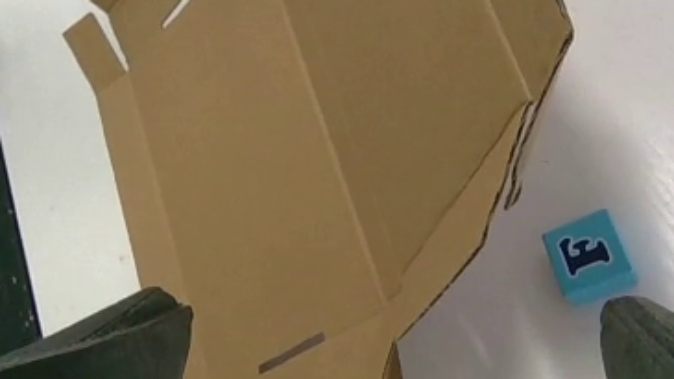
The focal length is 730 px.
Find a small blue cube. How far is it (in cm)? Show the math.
Pixel: (589, 265)
Endpoints: (556, 274), (622, 246)
Size in the image = sqrt((622 - 556)^2 + (274 - 246)^2) = 72 px
Physical size ≈ 2.8 cm
Distance = focal length * physical size / size in the image = 730 * 2.8 / 72 = 28.4 cm
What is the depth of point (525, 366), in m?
0.303
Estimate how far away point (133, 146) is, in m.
0.442
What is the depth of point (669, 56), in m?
0.321
